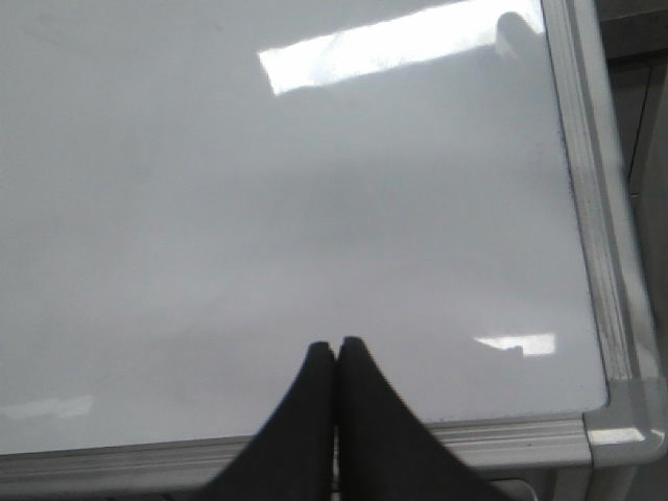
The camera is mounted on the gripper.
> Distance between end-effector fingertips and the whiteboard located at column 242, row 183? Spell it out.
five inches
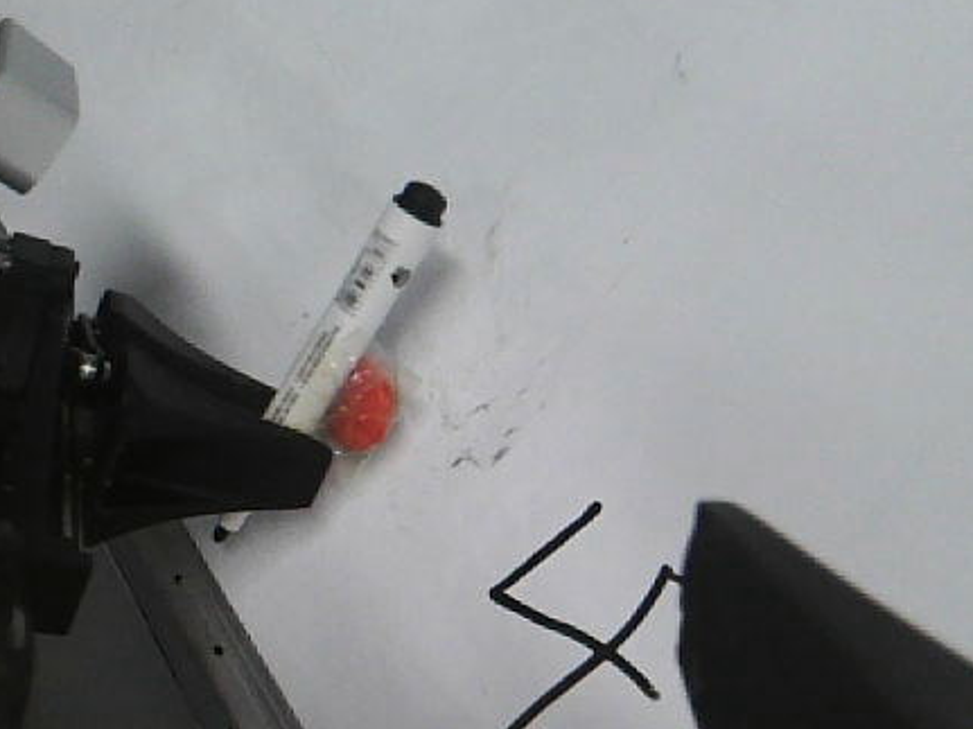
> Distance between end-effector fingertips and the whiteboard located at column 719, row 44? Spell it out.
nine inches
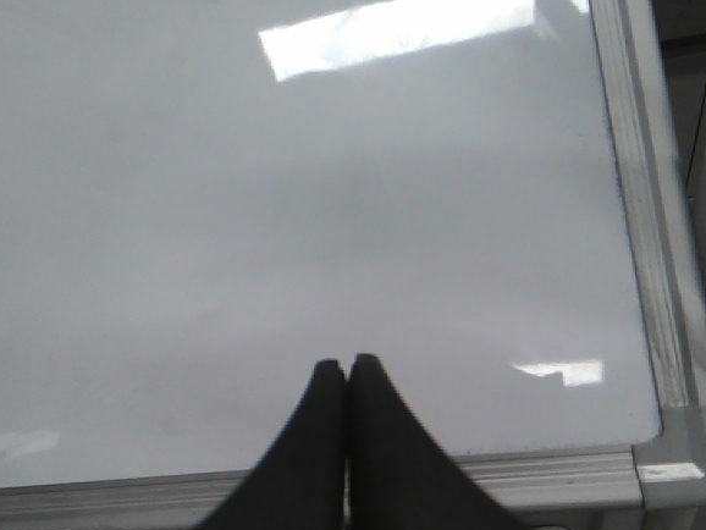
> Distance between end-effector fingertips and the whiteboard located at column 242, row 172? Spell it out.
five inches
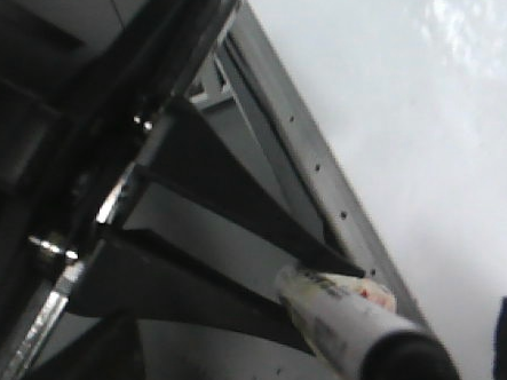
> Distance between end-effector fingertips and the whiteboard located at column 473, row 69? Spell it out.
six inches
